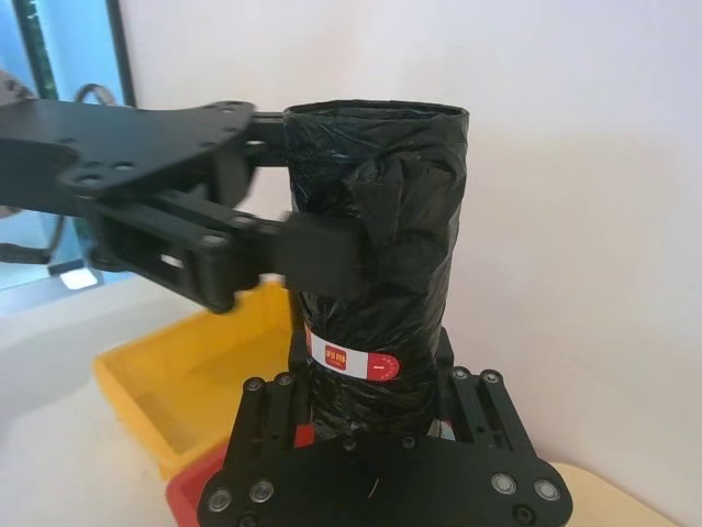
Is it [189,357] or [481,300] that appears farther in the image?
[189,357]

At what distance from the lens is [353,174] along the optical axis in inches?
4.22

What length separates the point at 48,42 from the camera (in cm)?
136.5

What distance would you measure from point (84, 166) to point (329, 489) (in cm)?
10.5

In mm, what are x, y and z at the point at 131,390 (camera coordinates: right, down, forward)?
(-237, 137, 463)

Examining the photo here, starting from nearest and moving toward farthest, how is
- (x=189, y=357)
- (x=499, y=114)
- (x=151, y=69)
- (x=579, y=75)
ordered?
(x=579, y=75), (x=499, y=114), (x=189, y=357), (x=151, y=69)

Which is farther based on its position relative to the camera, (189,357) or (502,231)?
(189,357)

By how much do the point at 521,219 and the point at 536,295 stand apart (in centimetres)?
6.1

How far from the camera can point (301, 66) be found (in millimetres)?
458

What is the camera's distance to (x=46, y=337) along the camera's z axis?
1.843 ft

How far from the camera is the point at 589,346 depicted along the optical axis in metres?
0.31

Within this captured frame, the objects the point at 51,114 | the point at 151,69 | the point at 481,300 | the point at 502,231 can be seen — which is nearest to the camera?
the point at 51,114

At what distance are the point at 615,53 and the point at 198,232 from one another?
0.26m

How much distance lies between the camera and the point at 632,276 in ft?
0.90

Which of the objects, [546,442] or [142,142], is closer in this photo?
[142,142]

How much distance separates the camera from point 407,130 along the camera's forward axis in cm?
10.1

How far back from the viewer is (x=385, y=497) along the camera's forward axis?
0.10 meters

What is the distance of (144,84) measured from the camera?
2.647 feet

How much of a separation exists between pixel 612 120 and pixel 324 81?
0.28 metres

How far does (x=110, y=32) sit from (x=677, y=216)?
0.95m

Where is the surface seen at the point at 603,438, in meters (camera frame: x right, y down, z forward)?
(0.192, 0.133, 0.324)

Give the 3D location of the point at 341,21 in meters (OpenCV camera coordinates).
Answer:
(-0.009, -0.225, 0.399)

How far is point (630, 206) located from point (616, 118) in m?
0.05
